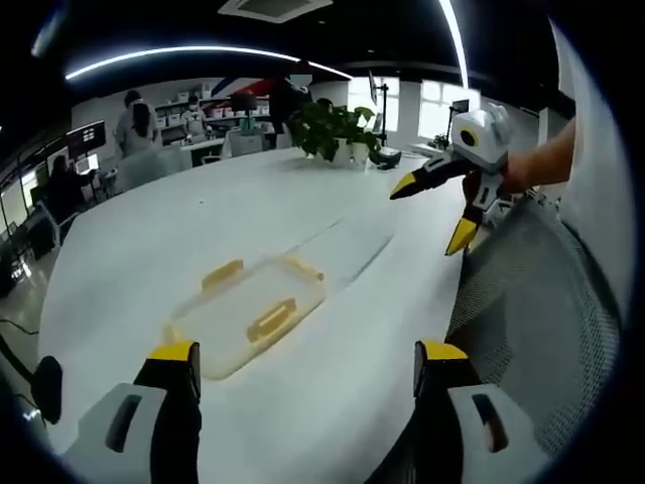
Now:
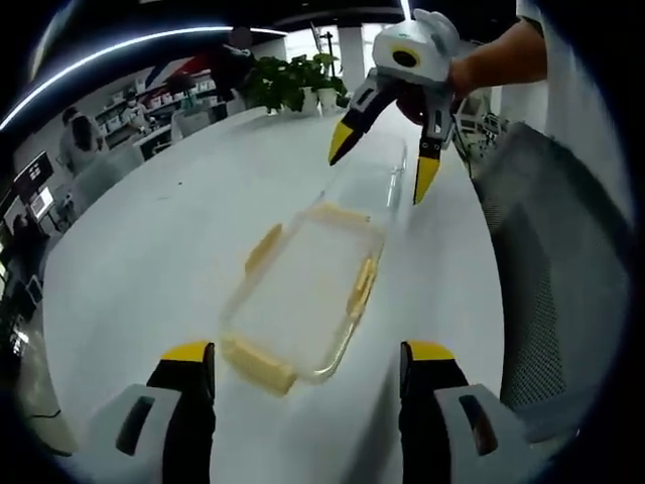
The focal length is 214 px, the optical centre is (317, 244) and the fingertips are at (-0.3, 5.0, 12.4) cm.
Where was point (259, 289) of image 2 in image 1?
[207, 305]
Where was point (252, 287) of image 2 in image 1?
[203, 301]
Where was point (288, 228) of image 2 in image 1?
[251, 266]
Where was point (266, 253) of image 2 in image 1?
[223, 279]
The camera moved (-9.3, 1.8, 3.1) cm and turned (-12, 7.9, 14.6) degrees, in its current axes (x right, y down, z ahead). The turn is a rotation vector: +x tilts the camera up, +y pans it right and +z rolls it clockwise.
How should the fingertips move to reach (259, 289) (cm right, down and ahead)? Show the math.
In image 1: (207, 305)
Lens distortion: too large to triangulate
Depth by eye: about 19.6 cm
Right of the camera: about -5.6 cm
Down from the camera: about 4.3 cm
From the fingertips = (right, down, depth) - fingertips = (-5.6, 4.3, 19.6) - (-0.3, 5.0, 12.4) = (-5.3, -0.7, 7.2) cm
Is that point where the fingertips would close? no
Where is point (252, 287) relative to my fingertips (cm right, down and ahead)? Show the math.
In image 1: (203, 301)
Lens distortion: too large to triangulate
Depth by eye: about 19.8 cm
Right of the camera: about -6.3 cm
Down from the camera: about 4.2 cm
From the fingertips = (right, down, depth) - fingertips = (-6.3, 4.2, 19.8) - (-0.3, 5.0, 12.4) = (-6.0, -0.8, 7.4) cm
Is that point where the fingertips would close? no
